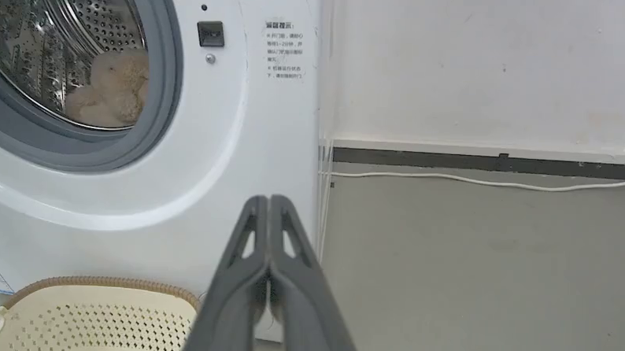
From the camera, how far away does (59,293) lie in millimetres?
509

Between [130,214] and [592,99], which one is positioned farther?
[592,99]

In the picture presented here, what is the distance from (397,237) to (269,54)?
57.7 cm

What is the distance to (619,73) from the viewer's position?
2.733ft

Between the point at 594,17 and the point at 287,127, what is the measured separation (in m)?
0.730

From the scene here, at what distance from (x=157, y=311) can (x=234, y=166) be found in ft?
0.934

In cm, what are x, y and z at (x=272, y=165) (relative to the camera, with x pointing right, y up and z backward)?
(-4.1, 1.0, -38.6)

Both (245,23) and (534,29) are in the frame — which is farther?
(534,29)

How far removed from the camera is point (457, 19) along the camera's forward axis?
802 millimetres

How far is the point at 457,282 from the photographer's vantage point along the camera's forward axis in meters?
0.726

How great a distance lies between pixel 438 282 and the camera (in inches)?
28.50

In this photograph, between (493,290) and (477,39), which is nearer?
(493,290)

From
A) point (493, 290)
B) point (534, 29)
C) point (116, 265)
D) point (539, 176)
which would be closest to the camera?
point (116, 265)

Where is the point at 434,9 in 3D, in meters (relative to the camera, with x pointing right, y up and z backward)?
(0.234, 0.324, -0.793)

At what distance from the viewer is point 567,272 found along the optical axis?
0.748 m

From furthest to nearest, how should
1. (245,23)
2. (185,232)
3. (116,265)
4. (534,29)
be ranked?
1. (534,29)
2. (116,265)
3. (185,232)
4. (245,23)

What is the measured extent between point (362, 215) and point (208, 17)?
61.0cm

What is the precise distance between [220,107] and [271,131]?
0.060 meters

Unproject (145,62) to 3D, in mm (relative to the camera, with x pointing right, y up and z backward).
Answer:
(-284, 193, -626)

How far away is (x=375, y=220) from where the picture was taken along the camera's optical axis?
84.9 cm

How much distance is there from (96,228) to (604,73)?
97.2cm

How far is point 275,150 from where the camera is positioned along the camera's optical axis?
0.375 m

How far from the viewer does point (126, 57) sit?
24.39 inches
